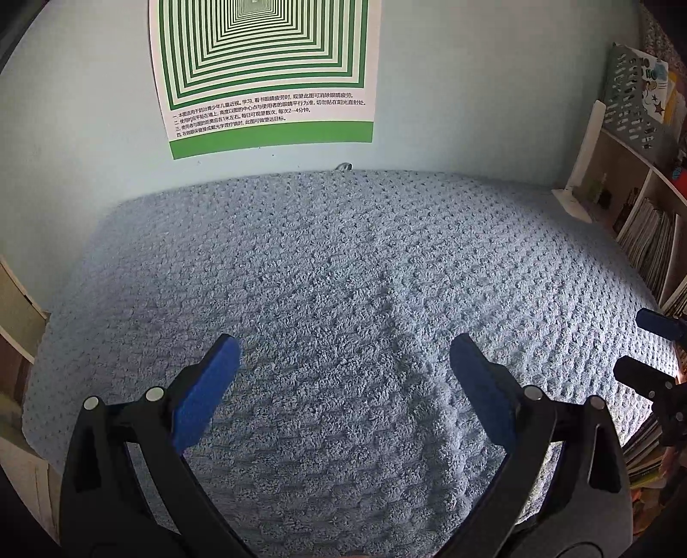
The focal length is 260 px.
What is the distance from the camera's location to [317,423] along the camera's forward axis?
230mm

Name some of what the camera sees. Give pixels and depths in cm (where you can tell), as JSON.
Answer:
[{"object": "green-striped poster", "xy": [266, 72], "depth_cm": 41.5}, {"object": "blue textured blanket", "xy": [344, 266], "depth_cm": 37.7}, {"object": "bookshelf", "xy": [644, 231]}]

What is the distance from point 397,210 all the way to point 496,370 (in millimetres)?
429

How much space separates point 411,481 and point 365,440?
0.065 metres

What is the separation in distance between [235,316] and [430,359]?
24.2 cm

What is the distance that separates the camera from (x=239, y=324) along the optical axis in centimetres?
30.6

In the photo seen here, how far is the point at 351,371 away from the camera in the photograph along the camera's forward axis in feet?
0.888

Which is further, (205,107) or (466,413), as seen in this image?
(205,107)

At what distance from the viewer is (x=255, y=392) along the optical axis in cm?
24.9

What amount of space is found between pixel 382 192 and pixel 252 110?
0.334 metres

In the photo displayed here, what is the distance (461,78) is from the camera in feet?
1.427

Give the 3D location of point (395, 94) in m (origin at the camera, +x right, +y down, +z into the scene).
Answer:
(0.107, -0.371, 0.472)

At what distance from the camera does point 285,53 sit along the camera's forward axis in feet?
1.275

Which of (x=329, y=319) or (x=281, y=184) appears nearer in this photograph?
(x=329, y=319)

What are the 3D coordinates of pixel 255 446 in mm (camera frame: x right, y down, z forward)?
(-89, 176, 208)

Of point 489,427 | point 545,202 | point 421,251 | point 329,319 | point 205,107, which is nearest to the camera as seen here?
point 489,427

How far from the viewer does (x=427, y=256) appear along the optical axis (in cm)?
39.6

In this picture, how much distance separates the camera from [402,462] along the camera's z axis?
0.666 feet
